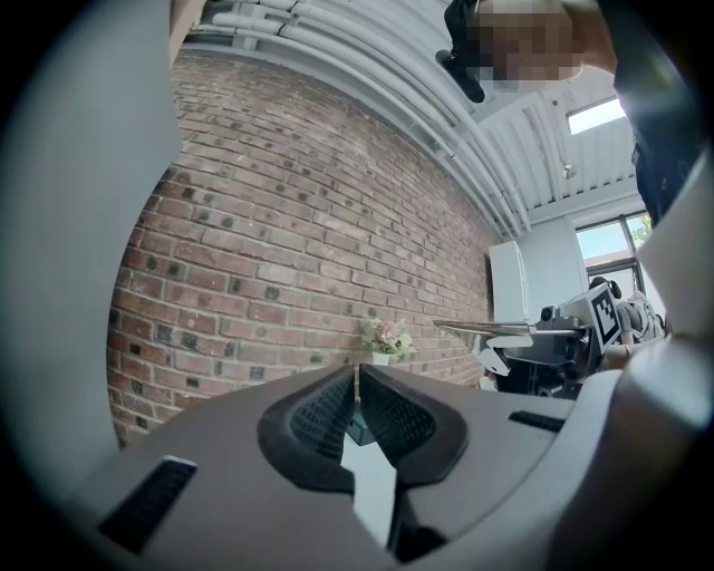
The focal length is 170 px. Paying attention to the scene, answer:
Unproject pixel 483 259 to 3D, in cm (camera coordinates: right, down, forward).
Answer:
(131.7, -25.2, 152.9)

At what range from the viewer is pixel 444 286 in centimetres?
99.4

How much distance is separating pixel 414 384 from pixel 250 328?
0.501m

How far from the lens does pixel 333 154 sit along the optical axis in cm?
67.9

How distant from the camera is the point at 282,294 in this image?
0.496 meters

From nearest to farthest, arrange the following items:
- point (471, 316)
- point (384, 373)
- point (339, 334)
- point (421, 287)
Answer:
point (384, 373), point (339, 334), point (421, 287), point (471, 316)

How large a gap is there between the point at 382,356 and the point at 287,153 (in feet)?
2.818

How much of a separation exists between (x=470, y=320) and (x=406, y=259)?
2.678 ft

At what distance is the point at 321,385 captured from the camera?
7.3cm

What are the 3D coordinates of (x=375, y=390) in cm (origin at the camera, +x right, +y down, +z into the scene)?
(0.9, 6.0, 8.4)

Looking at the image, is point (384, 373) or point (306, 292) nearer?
point (384, 373)

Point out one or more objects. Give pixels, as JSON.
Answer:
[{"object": "metal strip", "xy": [491, 328]}]

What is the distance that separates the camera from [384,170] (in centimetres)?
85.5

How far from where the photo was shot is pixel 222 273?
40.8cm

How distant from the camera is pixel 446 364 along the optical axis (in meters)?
0.917

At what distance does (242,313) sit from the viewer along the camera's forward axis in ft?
1.394

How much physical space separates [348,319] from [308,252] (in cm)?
27.9

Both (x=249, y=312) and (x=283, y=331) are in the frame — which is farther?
(x=283, y=331)
